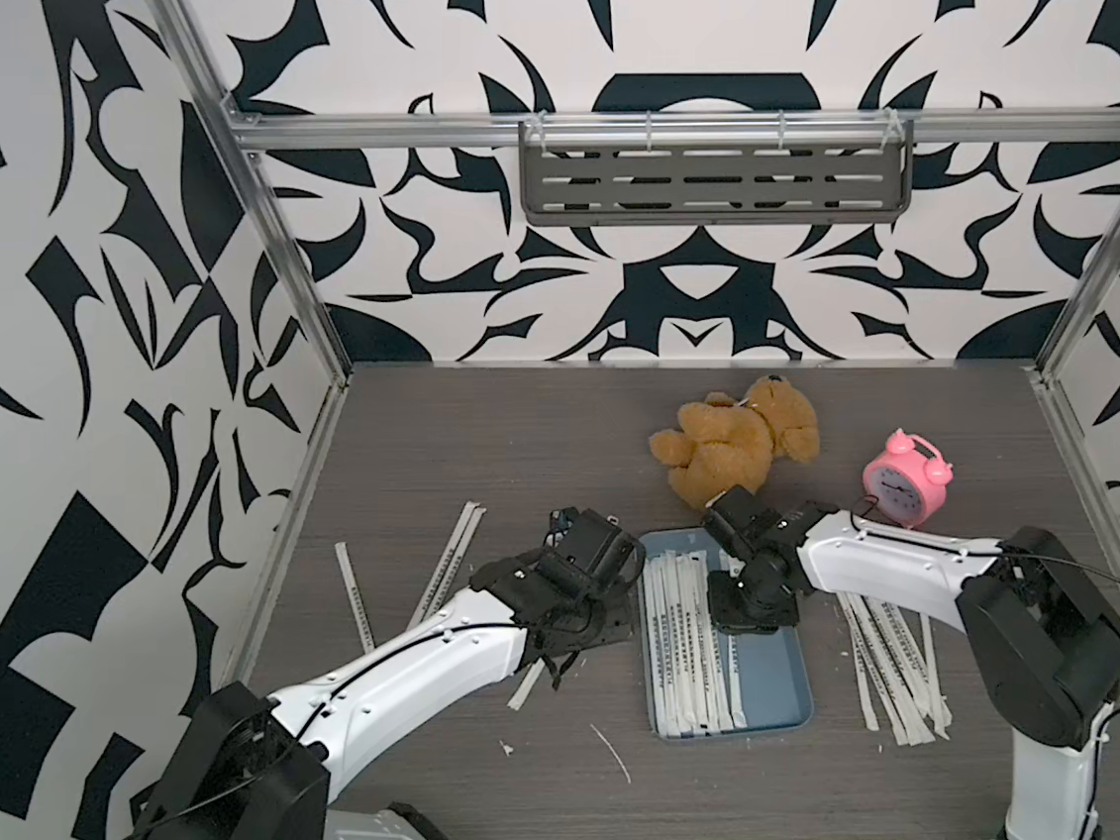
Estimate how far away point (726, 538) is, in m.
0.785
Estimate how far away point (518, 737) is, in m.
0.866
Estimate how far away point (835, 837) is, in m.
0.801
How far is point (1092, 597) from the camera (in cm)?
53.2
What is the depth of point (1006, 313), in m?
1.211
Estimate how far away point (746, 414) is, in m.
1.040
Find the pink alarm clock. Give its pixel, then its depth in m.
(909, 470), 0.981 m
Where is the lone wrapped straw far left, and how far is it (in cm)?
(344, 558), 100.2 cm
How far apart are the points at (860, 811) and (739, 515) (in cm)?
35.3
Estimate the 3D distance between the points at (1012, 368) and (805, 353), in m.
0.350
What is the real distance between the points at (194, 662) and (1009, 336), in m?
1.263
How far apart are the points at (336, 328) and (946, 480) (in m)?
0.953
